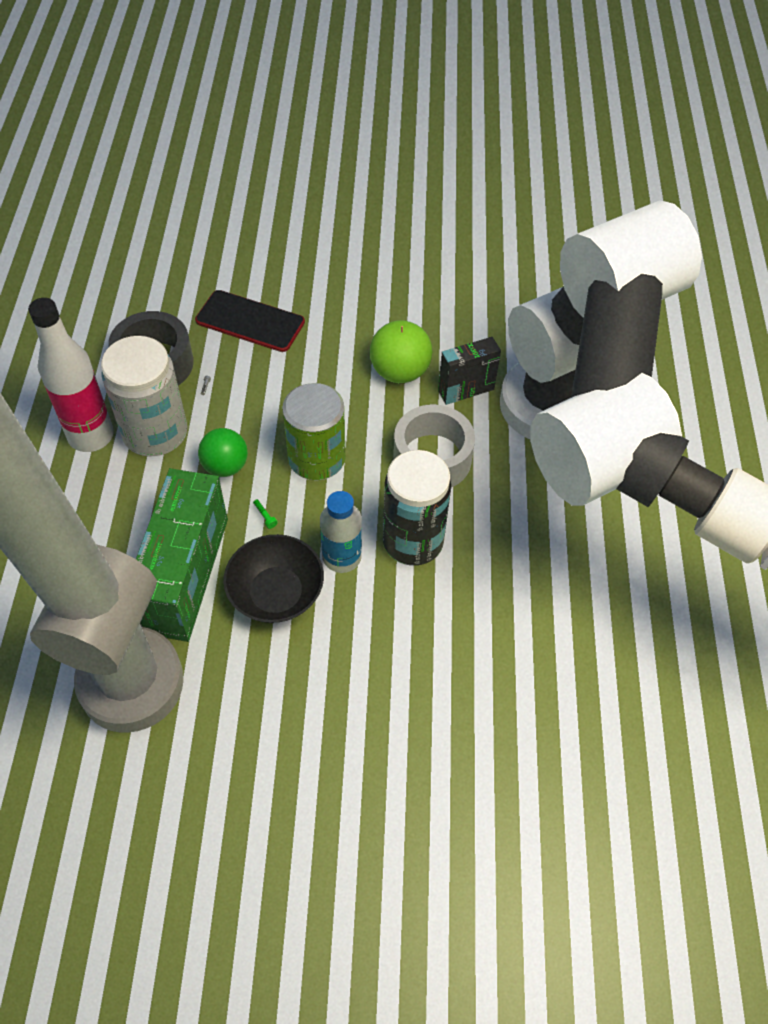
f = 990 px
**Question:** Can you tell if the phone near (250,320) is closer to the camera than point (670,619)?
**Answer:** nope

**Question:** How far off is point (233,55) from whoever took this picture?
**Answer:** 174.3 cm

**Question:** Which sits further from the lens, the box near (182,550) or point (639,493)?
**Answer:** the box near (182,550)

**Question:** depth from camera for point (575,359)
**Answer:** 116.8 cm

